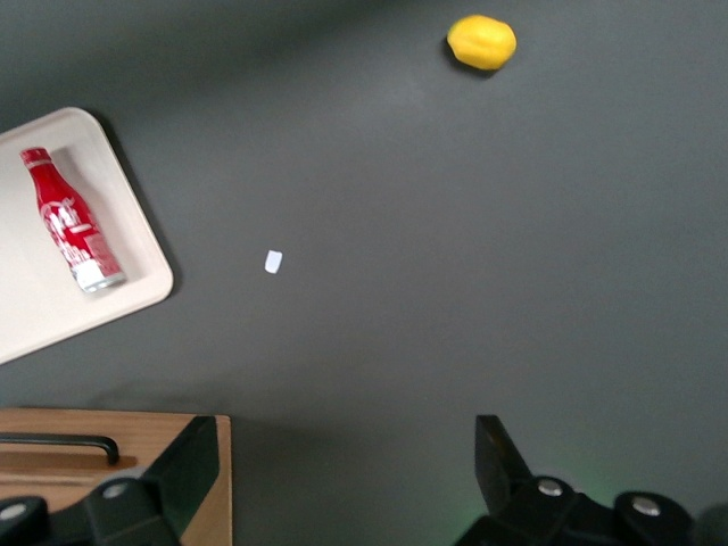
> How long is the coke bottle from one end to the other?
19.3 cm.
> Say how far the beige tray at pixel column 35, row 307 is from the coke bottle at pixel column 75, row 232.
14.6 cm.
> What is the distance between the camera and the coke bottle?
54.7 cm.
